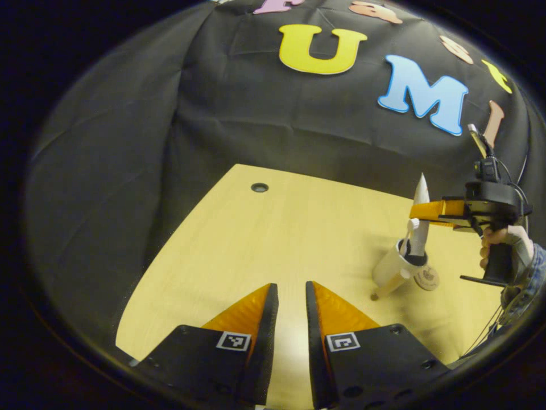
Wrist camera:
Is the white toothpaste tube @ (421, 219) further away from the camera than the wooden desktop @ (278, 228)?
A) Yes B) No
B
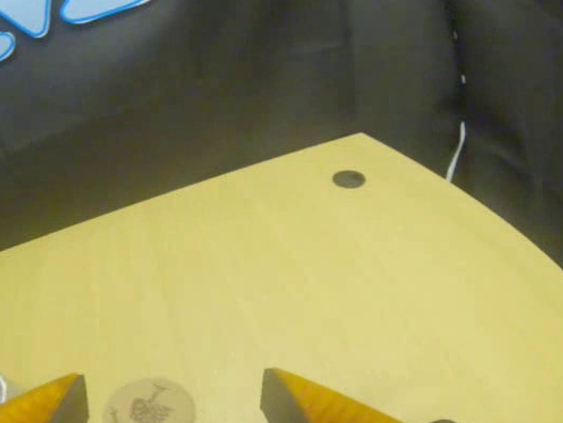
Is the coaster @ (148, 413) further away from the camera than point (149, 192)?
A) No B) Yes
A
